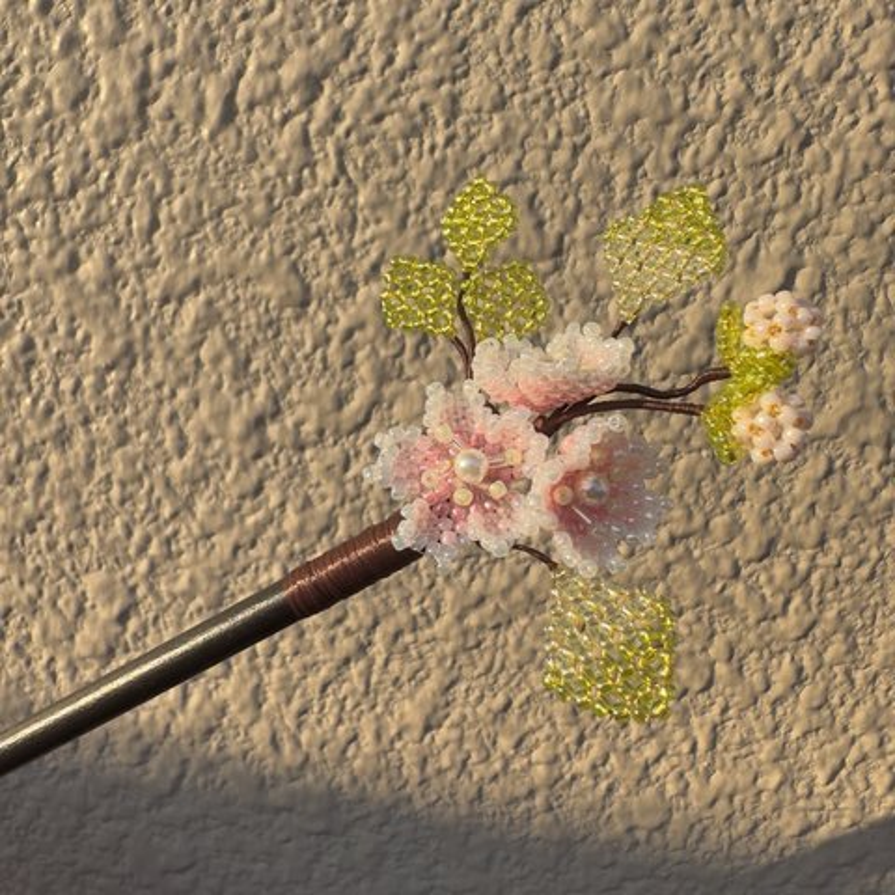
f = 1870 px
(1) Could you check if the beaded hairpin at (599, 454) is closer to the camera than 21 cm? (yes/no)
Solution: no
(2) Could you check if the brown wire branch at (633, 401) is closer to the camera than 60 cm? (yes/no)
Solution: yes
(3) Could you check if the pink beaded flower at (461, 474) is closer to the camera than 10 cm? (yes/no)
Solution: no
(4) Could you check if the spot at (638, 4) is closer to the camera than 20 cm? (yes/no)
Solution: no
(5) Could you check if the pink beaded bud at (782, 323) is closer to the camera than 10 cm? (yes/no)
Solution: no
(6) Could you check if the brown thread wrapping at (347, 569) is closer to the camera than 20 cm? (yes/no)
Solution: no
